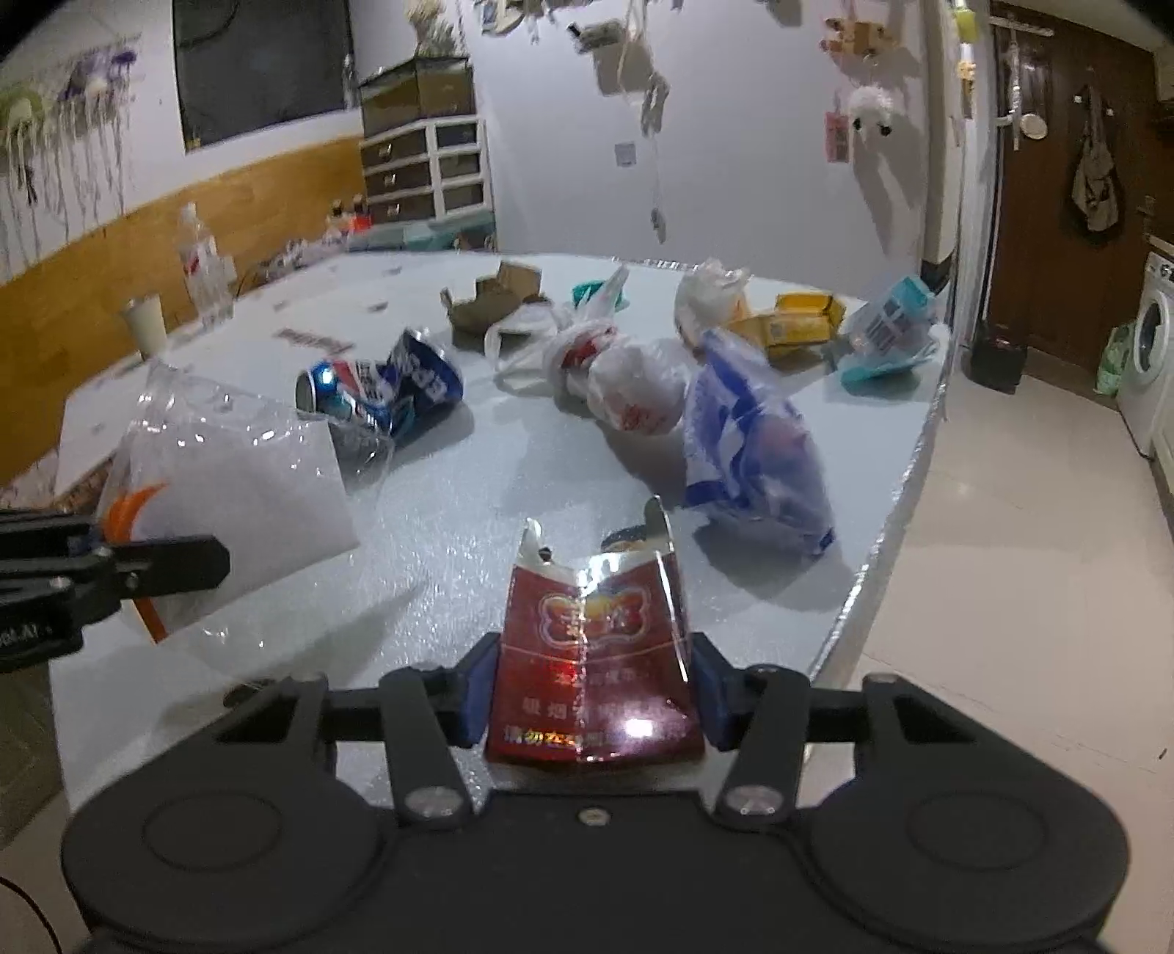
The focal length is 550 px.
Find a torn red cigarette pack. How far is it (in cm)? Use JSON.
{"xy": [594, 646], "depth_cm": 13.1}
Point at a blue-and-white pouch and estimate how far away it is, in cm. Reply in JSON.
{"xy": [748, 449], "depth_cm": 19.6}
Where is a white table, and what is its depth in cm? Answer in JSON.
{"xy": [441, 544], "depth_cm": 24.4}
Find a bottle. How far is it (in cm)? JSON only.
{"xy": [202, 264], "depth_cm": 66.3}
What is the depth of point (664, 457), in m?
0.282
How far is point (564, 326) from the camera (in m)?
0.351
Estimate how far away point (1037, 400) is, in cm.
182.0
